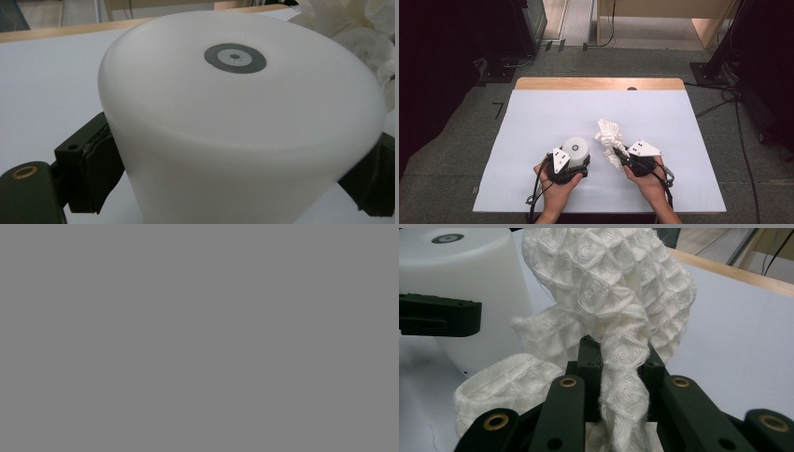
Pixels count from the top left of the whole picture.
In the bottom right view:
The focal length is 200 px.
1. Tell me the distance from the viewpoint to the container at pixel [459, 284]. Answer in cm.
12.6
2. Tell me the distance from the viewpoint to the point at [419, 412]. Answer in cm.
17.8
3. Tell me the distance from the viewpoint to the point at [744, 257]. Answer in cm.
137.4
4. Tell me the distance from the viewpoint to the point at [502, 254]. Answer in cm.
13.5
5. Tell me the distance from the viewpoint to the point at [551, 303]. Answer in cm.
28.8
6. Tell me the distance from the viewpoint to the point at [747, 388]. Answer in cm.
19.3
